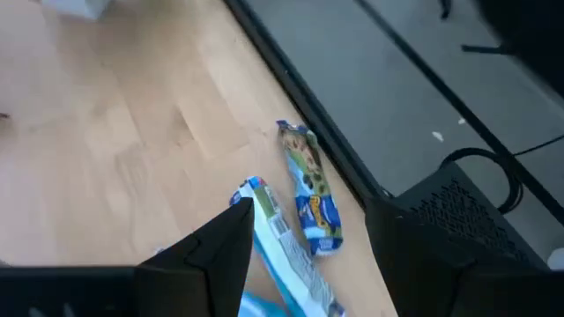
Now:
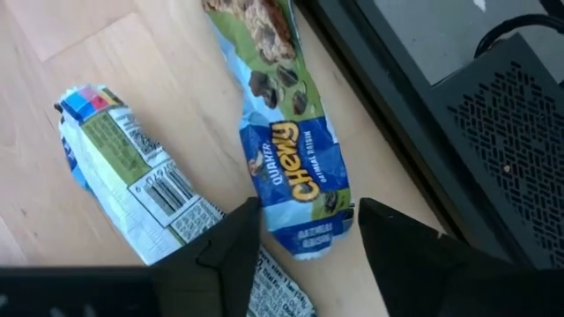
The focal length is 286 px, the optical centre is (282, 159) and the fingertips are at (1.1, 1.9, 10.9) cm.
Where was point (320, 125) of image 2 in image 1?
[329, 198]
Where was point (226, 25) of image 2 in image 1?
[294, 156]
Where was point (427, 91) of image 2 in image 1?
[390, 196]
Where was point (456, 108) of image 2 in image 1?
[416, 208]
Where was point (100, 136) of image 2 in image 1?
[259, 195]
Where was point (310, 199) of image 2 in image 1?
[324, 227]
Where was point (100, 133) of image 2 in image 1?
[259, 194]
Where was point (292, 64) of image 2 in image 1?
[319, 173]
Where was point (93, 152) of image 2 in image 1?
[256, 202]
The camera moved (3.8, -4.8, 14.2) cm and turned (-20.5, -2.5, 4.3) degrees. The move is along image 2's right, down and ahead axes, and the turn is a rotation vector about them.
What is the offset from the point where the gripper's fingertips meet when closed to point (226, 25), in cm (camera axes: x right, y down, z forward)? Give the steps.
In image 1: (294, 156)
Lens distortion: small
Corrected for the turn = (294, 156) rotated by (20.5, 2.5, -4.3) degrees = (304, 47)
Parallax in x = 304 - 226 = 78 px
Pixels from centre = 304 - 282 = 22 px
Depth = (focal length * move right - pixels from centre * move ahead) / parallax = (286 * 3.8 - 22 * 14.2) / 78 = (1086.8 - 312.4) / 78 = 774.4 / 78 = 9.9 cm
Right of the camera = (x - centre x) * depth / focal length = (226 - 282) * 9.9 / 286 = -1.9 cm
Down from the camera = (y - centre y) * depth / focal length = (25 - 159) * 9.9 / 286 = -4.6 cm
From the fingertips = (right, down, depth) - fingertips = (-1.9, -4.6, 9.9) - (1.1, 1.9, 10.9) = (-3.0, -6.5, -1.0) cm
Would closing now pinch that exact spot? no
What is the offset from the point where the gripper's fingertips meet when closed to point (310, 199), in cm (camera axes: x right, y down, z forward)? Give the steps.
In image 1: (324, 227)
Lens distortion: small
Corrected for the turn = (324, 227) rotated by (20.5, 2.5, -4.3) degrees = (337, 120)
Parallax in y = 120 - 199 = -79 px
Pixels from centre = 120 - 159 = -39 px
Depth = (focal length * move down - pixels from centre * move ahead) / parallax = (286 * (-4.8) - (-39) * 14.2) / (-79) = (-1372.8 - (-553.8)) / (-79) = -819 / (-79) = 10.4 cm
Right of the camera = (x - centre x) * depth / focal length = (310 - 282) * 10.4 / 286 = 1.0 cm
Down from the camera = (y - centre y) * depth / focal length = (199 - 159) * 10.4 / 286 = 1.5 cm
From the fingertips = (right, down, depth) - fingertips = (1.0, 1.5, 10.4) - (1.1, 1.9, 10.9) = (-0.1, -0.4, -0.5) cm
Would closing now pinch that exact spot? yes
